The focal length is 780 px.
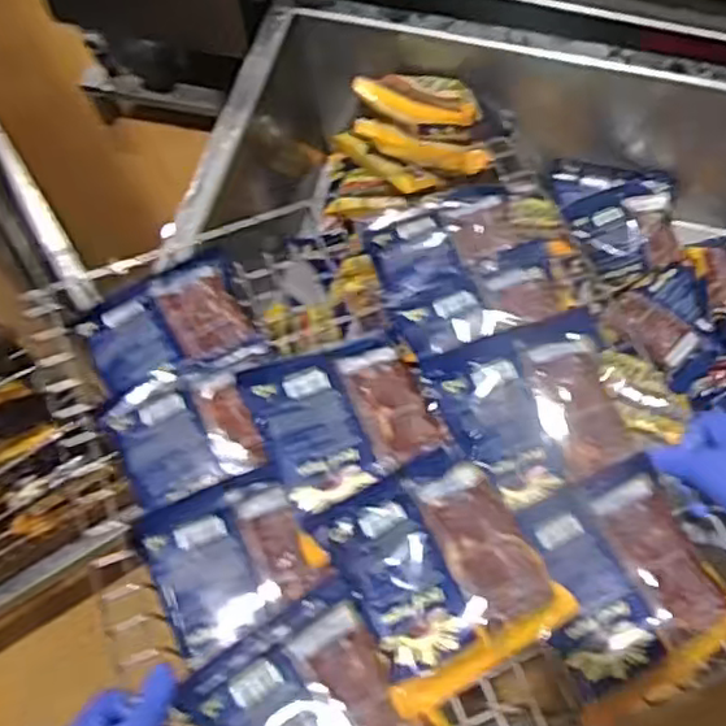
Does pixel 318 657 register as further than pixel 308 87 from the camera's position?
No

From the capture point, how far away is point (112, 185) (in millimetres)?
1931

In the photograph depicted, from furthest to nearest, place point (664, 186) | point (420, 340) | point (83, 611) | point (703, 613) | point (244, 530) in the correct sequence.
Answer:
1. point (83, 611)
2. point (664, 186)
3. point (420, 340)
4. point (244, 530)
5. point (703, 613)

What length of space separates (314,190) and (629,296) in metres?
0.432

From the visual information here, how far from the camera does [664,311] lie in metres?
0.878

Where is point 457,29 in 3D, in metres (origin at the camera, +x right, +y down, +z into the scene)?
(0.107, -0.361, 0.869)

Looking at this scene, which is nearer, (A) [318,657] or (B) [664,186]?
(A) [318,657]

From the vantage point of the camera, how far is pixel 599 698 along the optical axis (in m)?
0.534

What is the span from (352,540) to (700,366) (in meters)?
0.499

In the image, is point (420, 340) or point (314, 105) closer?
point (420, 340)

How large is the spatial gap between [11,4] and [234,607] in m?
1.812

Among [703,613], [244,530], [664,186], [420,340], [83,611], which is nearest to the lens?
[703,613]

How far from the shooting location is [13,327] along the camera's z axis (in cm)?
72.9

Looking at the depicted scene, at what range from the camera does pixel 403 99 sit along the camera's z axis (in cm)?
85.7

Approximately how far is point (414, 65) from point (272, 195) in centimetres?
24.4

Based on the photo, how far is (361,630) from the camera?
55.9 centimetres

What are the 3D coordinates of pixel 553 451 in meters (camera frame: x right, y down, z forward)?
(0.150, 0.070, 0.592)

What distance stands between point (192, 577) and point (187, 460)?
98 millimetres

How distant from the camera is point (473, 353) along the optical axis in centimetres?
63.5

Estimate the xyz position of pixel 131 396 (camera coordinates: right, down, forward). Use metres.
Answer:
(-0.183, 0.030, 0.666)

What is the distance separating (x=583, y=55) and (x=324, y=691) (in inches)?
26.39

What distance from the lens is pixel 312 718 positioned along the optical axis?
527 millimetres

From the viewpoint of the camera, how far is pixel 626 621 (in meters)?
0.532
